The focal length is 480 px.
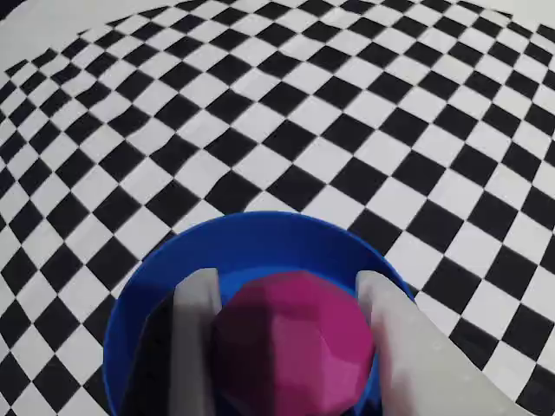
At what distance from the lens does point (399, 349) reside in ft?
0.275

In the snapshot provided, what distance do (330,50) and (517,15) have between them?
0.515 feet

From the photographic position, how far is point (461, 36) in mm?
283

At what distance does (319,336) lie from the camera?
3.31 inches

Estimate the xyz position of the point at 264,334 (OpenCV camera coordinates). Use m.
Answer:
(-0.009, 0.024, 0.085)

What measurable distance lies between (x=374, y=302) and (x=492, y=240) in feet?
0.393

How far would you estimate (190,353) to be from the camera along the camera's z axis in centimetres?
8.3

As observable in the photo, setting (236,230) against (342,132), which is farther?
(342,132)

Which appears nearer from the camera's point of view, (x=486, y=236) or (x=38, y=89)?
(x=486, y=236)

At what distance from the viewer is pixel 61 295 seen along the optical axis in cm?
18.9

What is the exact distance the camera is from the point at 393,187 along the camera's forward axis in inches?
8.53

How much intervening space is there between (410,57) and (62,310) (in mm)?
236

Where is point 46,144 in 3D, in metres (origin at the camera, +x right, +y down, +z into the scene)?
(-0.160, -0.036, 0.242)

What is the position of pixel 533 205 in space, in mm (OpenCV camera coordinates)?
(107, 1, 207)

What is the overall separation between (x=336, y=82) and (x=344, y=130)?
0.119 ft

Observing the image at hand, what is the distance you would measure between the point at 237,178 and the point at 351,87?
83mm

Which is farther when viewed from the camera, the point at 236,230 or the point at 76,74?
the point at 76,74

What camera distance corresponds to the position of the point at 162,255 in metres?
0.158

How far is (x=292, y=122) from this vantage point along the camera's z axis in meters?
0.241

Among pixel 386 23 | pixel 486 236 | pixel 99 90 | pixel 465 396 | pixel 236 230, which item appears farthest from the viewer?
pixel 386 23

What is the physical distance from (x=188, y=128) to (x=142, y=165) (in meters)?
0.032

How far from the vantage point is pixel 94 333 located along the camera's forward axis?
180 mm

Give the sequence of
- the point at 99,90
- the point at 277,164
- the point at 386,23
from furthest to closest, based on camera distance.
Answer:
1. the point at 386,23
2. the point at 99,90
3. the point at 277,164
